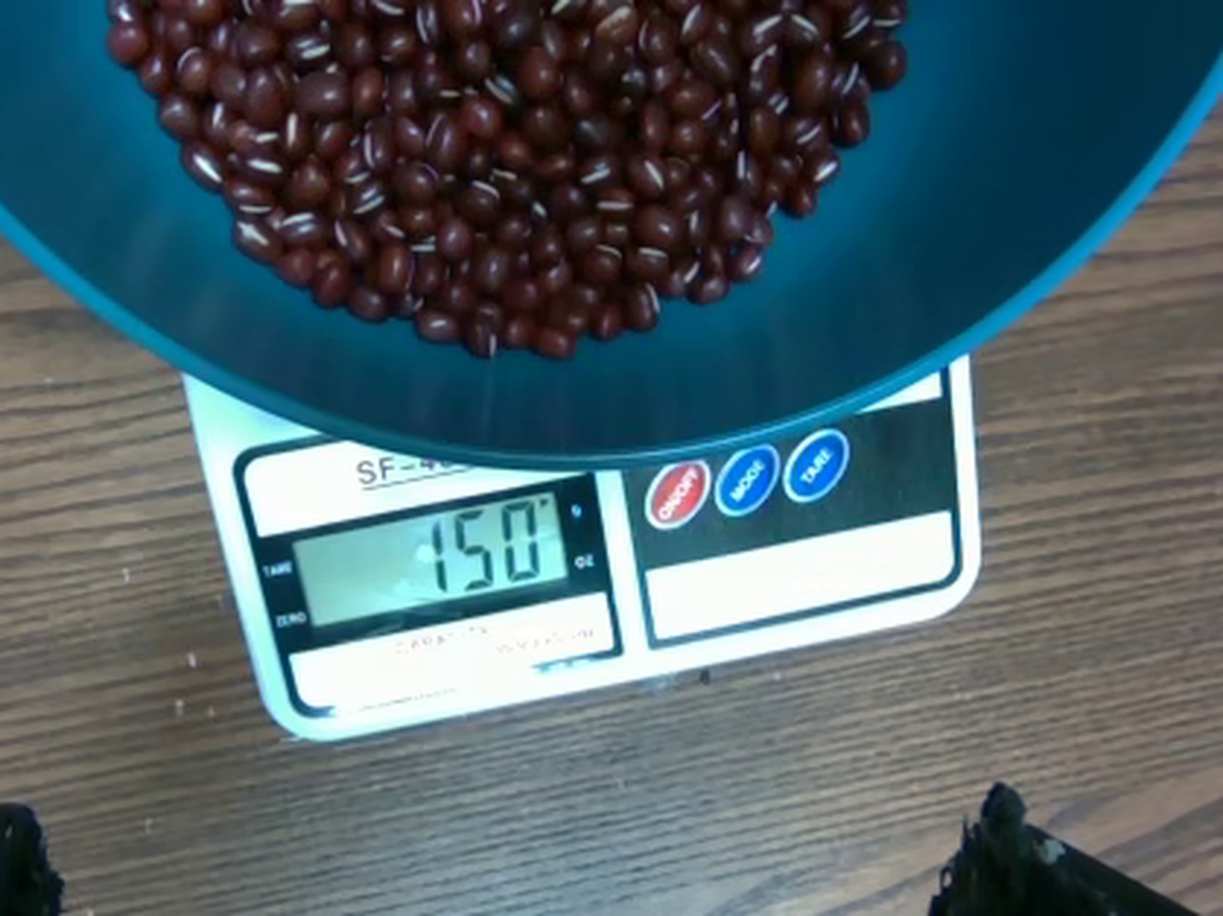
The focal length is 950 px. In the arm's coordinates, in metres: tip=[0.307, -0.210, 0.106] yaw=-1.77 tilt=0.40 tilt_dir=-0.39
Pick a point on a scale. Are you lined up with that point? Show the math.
Scale: pixel (453, 587)
Where the gripper would land: (477, 660)
Gap right in the picture ≈ -0.005 m
Gap up in the picture ≈ 0.015 m
Picture right, in the arm's axes = (cos(yaw), sin(yaw)) = (cos(-1.77), sin(-1.77)) = (-0.198, -0.980)
Picture up, in the arm's axes = (-sin(yaw), cos(yaw)) = (0.980, -0.198)
Move = gap right × picture right + gap up × picture up = -0.005 × (-0.198, -0.980) + 0.015 × (0.980, -0.198) = (0.016, 0.002) m
Target = tip + move = (0.307, -0.210) + (0.016, 0.002) = (0.323, -0.208) m
Distance to move = √(0.016² + 0.002²) = 0.016 m
Lined up (within 0.02 m)? 0.016 < 0.02, so yes
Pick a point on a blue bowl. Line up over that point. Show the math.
Blue bowl: pixel (1037, 118)
Where the gripper would land: (477, 660)
Gap right in the picture ≈ 0.072 m
Gap up in the picture ≈ 0.087 m
Picture right, in the arm's axes = (cos(yaw), sin(yaw)) = (cos(-1.77), sin(-1.77)) = (-0.198, -0.980)
Picture up, in the arm's axes = (-sin(yaw), cos(yaw)) = (0.980, -0.198)
Move = gap right × picture right + gap up × picture up = 0.072 × (-0.198, -0.980) + 0.087 × (0.980, -0.198) = (0.071, -0.088) m
Target = tip + move = (0.307, -0.210) + (0.071, -0.088) = (0.378, -0.298) m
Distance to move = √(0.071² + (-0.088)²) = 0.113 m
Lined up already (within 0.02 m)? 0.113 ≥ 0.02, so no
